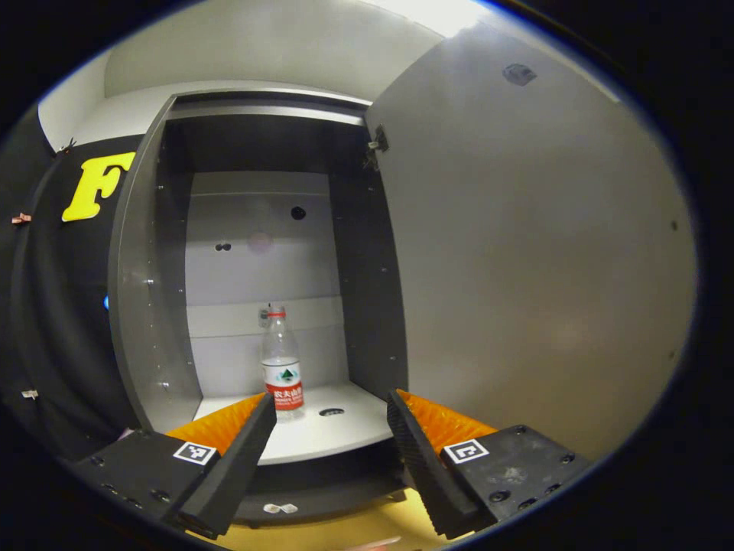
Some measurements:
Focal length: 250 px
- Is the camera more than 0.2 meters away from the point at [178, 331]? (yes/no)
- yes
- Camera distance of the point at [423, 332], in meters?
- 0.304 meters
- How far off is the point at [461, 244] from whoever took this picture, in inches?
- 9.4 inches
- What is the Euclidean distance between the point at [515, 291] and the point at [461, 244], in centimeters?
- 8.1 centimeters
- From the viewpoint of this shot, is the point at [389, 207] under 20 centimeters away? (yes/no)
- no
